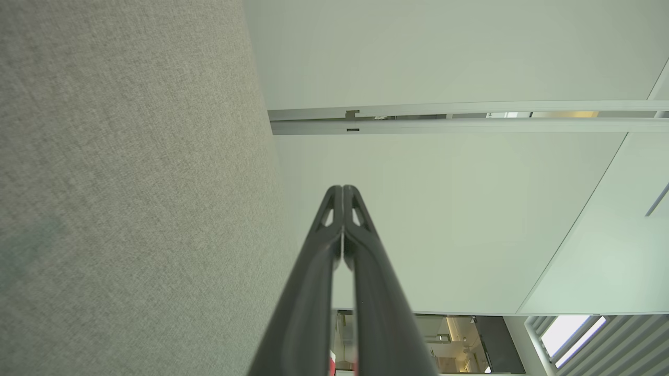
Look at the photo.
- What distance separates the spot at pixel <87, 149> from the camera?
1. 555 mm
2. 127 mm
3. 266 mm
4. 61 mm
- 2. 127 mm
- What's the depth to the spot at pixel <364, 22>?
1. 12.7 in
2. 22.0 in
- 2. 22.0 in
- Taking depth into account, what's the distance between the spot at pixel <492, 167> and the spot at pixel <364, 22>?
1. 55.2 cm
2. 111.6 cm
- 1. 55.2 cm
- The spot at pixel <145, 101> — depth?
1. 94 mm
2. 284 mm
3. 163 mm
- 3. 163 mm
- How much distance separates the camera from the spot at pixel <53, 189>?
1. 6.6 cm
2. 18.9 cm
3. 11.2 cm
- 3. 11.2 cm
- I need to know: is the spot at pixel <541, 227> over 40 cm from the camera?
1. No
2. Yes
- 2. Yes
